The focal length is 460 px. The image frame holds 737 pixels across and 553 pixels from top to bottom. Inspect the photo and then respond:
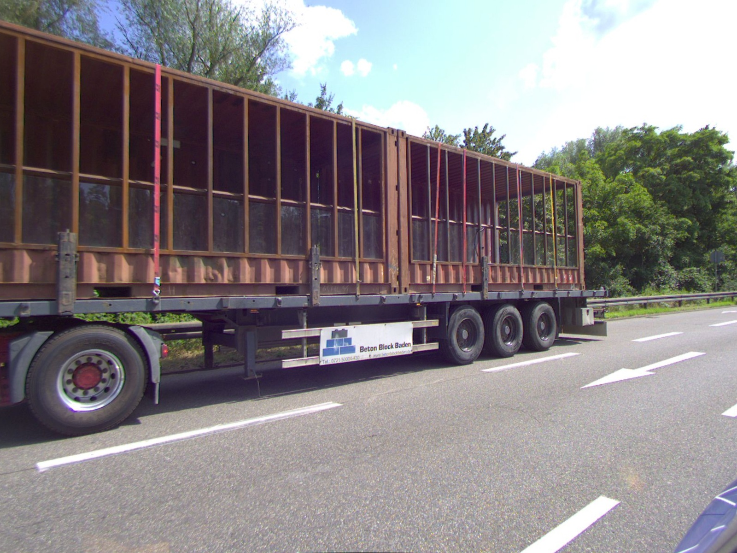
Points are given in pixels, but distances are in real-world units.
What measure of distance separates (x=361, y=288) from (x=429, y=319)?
5.05 feet

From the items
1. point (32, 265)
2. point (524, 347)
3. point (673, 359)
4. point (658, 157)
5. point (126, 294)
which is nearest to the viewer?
point (32, 265)

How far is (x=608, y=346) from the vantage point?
10.2 meters

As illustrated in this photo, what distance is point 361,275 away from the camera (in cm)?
680

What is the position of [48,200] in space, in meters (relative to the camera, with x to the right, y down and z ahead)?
(-4.54, -1.04, 6.42)

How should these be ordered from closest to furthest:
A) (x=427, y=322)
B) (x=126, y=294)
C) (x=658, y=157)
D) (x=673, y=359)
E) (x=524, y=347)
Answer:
1. (x=126, y=294)
2. (x=427, y=322)
3. (x=673, y=359)
4. (x=524, y=347)
5. (x=658, y=157)

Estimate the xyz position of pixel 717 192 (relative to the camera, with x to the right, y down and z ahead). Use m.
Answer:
(27.25, -6.33, 35.99)

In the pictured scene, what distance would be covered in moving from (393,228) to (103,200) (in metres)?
4.43

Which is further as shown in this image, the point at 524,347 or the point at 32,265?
the point at 524,347

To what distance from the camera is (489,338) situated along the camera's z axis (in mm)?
8912

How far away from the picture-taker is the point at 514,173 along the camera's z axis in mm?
10459

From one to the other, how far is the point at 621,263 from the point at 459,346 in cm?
2779

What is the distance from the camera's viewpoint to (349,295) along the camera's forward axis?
6.60 meters

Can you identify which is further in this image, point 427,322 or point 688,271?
point 688,271

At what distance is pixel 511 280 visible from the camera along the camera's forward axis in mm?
9201

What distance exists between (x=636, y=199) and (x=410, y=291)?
28.6m

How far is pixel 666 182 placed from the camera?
38766mm

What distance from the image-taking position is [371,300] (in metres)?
6.88

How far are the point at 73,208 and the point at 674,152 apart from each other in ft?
139

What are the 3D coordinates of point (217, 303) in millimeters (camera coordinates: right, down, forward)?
(-1793, 308, 5416)

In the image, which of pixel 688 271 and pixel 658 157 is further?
pixel 658 157

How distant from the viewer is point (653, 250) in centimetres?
3079

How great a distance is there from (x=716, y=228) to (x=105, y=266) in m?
46.0
